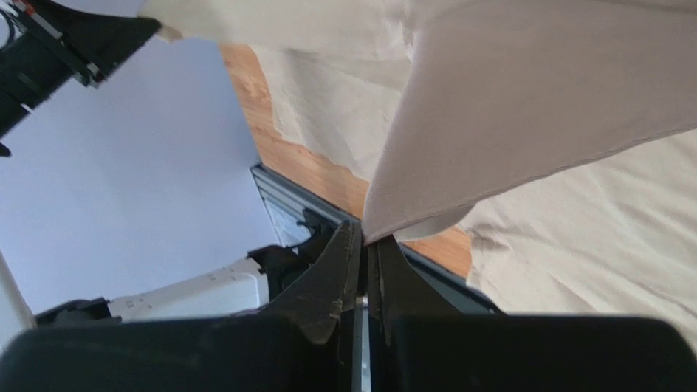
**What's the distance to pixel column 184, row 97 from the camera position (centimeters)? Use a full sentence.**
The distance between the lens and pixel column 184, row 97 is 86.6 cm.

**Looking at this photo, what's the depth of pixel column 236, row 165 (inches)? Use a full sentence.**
Seen from the camera, pixel column 236, row 165 lies at a depth of 38.2 in.

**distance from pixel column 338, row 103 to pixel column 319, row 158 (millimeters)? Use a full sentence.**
Pixel column 338, row 103 and pixel column 319, row 158 sit about 143 mm from each other.

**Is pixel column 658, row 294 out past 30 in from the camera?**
No.

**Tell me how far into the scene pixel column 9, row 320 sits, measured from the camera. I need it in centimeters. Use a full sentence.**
Seen from the camera, pixel column 9, row 320 lies at a depth of 50.7 cm.

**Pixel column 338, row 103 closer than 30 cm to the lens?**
No.

